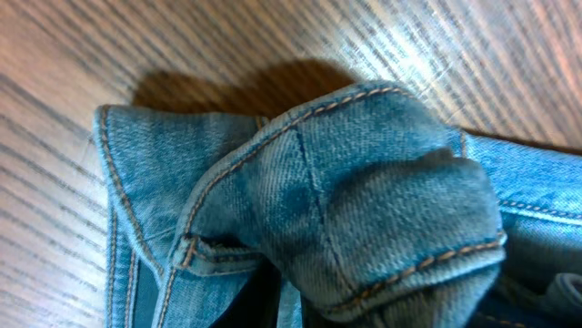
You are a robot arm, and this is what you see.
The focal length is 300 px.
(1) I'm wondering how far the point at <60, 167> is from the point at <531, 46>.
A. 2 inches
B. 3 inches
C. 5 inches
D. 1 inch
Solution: C. 5 inches
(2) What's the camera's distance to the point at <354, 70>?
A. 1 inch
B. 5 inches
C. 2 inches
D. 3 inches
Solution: D. 3 inches
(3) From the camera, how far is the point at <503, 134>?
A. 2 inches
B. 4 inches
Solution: B. 4 inches
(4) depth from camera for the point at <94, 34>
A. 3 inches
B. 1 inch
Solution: A. 3 inches
